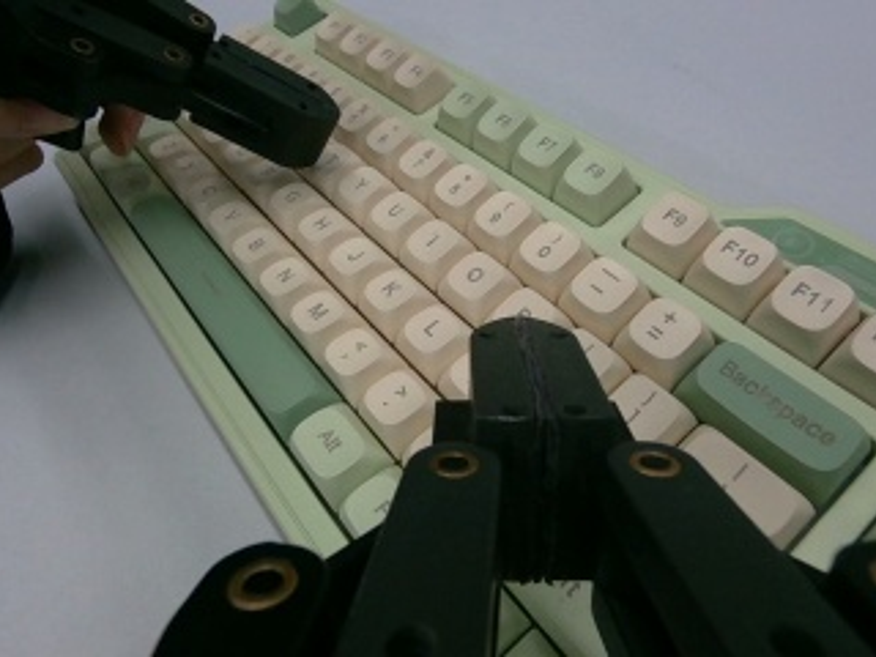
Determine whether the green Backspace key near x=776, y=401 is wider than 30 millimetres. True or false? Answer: False.
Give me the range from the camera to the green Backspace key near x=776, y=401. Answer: It's 123 millimetres away.
